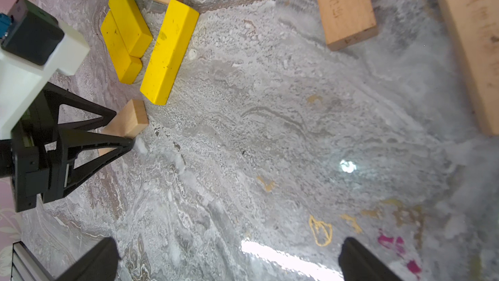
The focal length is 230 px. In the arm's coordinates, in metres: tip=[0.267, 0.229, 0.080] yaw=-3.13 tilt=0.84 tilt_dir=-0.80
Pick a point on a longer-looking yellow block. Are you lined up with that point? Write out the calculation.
Longer-looking yellow block: at (181, 18)
Going straight down, the gripper lands at: (292, 214)
Offset right in the image ~ -0.090 m
Offset up in the image ~ 0.146 m
Image right, in the arm's axes = (cos(yaw), sin(yaw)) = (cos(-3.13), sin(-3.13)) = (-1.000, -0.012)
Image up, in the arm's axes = (-sin(yaw), cos(yaw)) = (0.012, -1.000)
Move = offset right * image right + offset up * image up = -0.090 * (-1.000, -0.012) + 0.146 * (0.012, -1.000) = (0.092, -0.145) m
Target = tip + move = (0.267, 0.229) + (0.092, -0.145) = (0.359, 0.084) m
Distance to move = sqrt(0.092**2 + (-0.145)**2) = 0.172 m
Lined up (within 0.02 m)? 0.172 >= 0.02, so no
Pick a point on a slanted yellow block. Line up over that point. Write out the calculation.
Slanted yellow block: at (133, 28)
Going straight down, the gripper lands at: (292, 214)
Offset right in the image ~ -0.167 m
Offset up in the image ~ 0.161 m
Image right, in the arm's axes = (cos(yaw), sin(yaw)) = (cos(-3.13), sin(-3.13)) = (-1.000, -0.012)
Image up, in the arm's axes = (-sin(yaw), cos(yaw)) = (0.012, -1.000)
Move = offset right * image right + offset up * image up = -0.167 * (-1.000, -0.012) + 0.161 * (0.012, -1.000) = (0.169, -0.159) m
Target = tip + move = (0.267, 0.229) + (0.169, -0.159) = (0.436, 0.070) m
Distance to move = sqrt(0.169**2 + (-0.159)**2) = 0.232 m
Lined up to begin with (within 0.02 m)? 0.232 >= 0.02, so no
